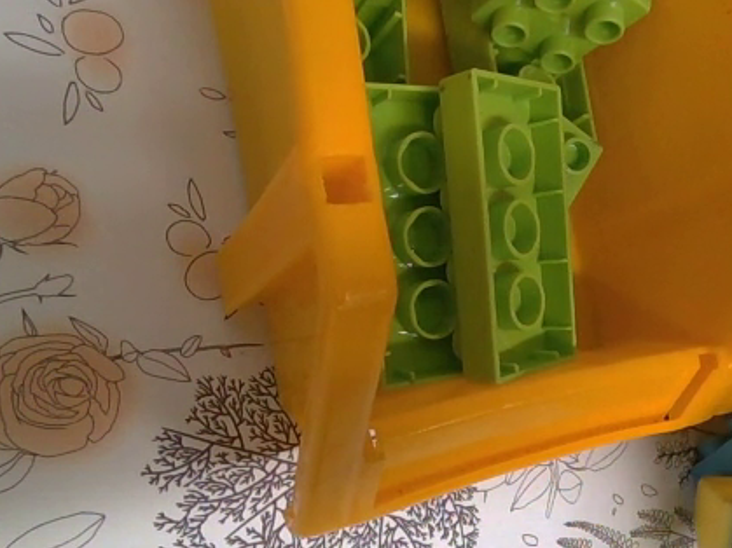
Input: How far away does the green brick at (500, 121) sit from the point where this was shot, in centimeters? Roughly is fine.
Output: ~15 cm.
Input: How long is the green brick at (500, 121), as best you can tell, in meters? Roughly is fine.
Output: ~0.06 m.
